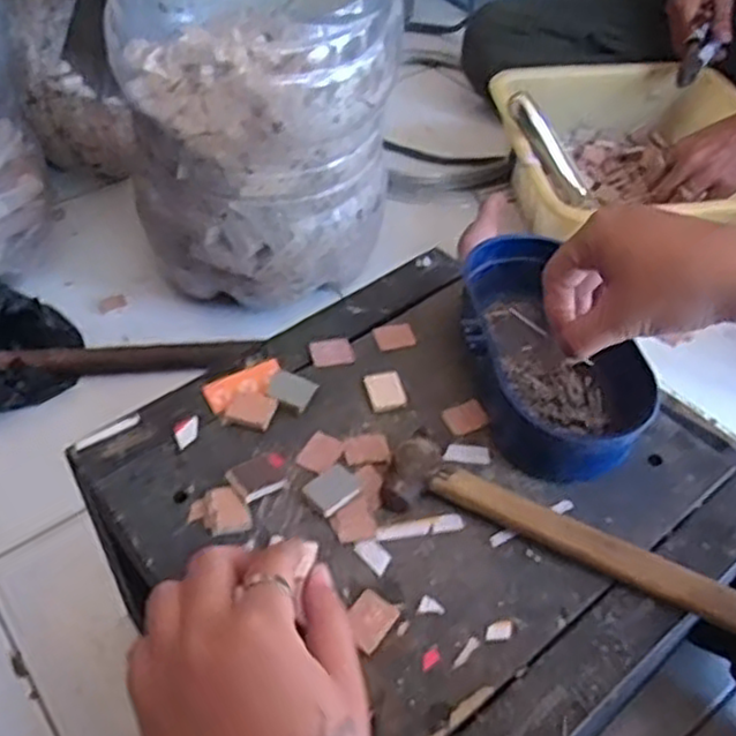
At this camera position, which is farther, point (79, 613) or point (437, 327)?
point (79, 613)

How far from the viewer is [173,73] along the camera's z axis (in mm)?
700

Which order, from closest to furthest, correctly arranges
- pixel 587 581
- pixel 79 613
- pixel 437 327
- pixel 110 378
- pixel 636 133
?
pixel 587 581, pixel 437 327, pixel 79 613, pixel 110 378, pixel 636 133

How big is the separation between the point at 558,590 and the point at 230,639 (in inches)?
6.95

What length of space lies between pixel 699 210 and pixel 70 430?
1.972 ft

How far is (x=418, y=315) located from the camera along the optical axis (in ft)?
1.69

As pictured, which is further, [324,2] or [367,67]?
[324,2]

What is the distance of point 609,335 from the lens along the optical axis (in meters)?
0.37

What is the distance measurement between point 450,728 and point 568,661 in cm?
6.3

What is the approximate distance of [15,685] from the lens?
21.74 inches

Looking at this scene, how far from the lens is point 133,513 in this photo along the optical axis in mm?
408

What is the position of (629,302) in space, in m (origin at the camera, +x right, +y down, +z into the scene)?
(0.118, -0.029, 0.361)

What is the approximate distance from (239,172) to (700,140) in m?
0.47

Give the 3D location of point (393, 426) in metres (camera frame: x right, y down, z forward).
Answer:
(0.015, 0.033, 0.453)

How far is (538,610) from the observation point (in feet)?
1.25

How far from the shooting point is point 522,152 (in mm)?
796

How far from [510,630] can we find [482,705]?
3.7 cm

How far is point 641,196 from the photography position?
87.7 cm

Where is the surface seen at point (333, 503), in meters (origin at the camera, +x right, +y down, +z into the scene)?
(-0.017, 0.069, 0.409)

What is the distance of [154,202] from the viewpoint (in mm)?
722

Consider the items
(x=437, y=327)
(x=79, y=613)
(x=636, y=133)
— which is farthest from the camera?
(x=636, y=133)

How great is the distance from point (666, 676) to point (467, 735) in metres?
0.31

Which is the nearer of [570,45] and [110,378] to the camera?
[110,378]
